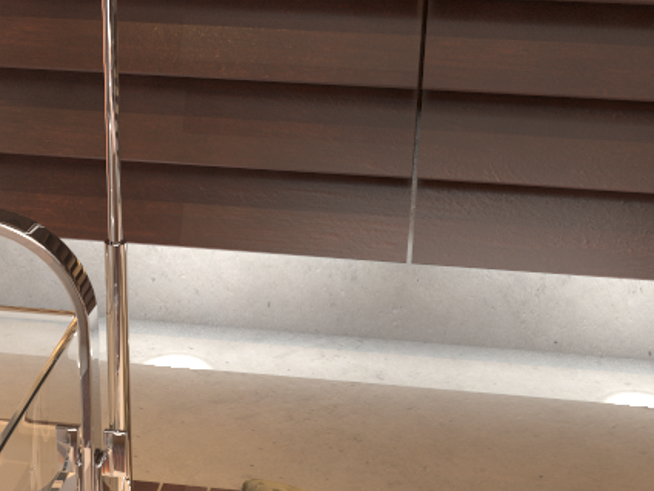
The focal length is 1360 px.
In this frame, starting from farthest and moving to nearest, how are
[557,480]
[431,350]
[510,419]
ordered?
[431,350] → [510,419] → [557,480]

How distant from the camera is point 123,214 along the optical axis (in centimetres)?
292

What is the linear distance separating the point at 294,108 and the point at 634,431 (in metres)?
0.93

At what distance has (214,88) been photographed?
285 cm

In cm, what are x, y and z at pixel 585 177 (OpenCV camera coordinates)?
(52, -14, 277)

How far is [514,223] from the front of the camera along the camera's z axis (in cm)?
286

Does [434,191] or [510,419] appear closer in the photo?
[510,419]

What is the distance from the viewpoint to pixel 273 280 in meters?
3.11

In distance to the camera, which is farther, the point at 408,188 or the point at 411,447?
the point at 408,188

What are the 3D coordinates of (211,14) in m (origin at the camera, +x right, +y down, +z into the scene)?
(-0.24, -0.47, 2.77)

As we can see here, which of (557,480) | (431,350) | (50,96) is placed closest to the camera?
(557,480)

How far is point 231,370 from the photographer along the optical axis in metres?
2.97

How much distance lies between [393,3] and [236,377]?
82cm

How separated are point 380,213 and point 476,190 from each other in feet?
0.67

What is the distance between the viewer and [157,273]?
3133mm

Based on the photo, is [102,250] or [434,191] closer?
[434,191]

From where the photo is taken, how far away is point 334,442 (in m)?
2.57

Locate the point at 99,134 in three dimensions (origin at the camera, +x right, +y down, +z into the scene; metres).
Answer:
(-0.48, -0.23, 2.85)

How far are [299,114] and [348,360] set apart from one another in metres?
0.57

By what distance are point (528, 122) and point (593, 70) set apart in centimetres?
17

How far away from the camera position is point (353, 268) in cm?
308

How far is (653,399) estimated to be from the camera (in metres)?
2.92

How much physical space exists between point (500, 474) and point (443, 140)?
27.7 inches
